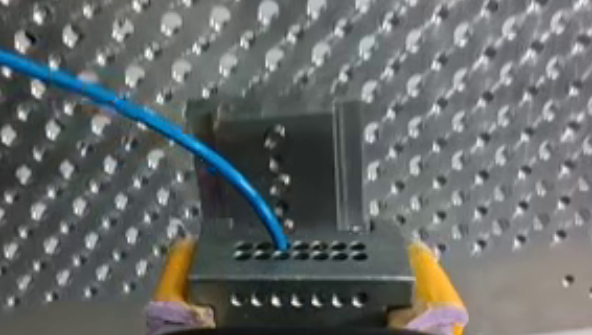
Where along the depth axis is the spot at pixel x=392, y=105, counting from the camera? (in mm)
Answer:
about 285 mm
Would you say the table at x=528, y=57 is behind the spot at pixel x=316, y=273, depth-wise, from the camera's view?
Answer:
yes
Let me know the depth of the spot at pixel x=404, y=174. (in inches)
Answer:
about 11.9 in
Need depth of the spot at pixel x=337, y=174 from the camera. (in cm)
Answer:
about 14.5 cm
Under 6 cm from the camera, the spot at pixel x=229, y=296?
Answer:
no
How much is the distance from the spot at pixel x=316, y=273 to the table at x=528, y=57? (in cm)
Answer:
about 20.0 cm
